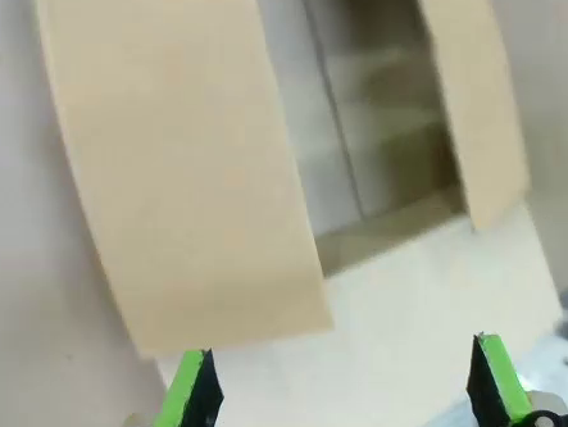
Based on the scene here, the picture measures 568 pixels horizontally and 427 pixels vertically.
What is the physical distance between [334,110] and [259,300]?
0.225m

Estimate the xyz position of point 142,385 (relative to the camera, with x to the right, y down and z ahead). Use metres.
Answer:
(-0.127, 0.151, 0.381)

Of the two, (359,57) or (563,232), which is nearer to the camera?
(359,57)

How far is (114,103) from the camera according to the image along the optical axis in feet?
0.792

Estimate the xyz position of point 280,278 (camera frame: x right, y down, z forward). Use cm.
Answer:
(-0.2, 3.6, 25.6)

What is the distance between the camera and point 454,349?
35.5 centimetres

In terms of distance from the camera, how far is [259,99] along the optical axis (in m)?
0.235

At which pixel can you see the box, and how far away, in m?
[332, 118], 0.421 m

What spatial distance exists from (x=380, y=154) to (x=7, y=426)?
0.437m

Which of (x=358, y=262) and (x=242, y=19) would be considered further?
(x=358, y=262)

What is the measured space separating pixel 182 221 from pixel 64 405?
237 millimetres

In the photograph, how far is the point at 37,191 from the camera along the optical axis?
0.333 m

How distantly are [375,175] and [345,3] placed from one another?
17.1 centimetres

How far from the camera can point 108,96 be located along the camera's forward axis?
0.241m

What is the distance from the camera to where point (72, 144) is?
0.810 ft

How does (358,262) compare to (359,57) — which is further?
(359,57)

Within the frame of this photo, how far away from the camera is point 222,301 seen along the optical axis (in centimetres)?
26.1

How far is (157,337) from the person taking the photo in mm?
269
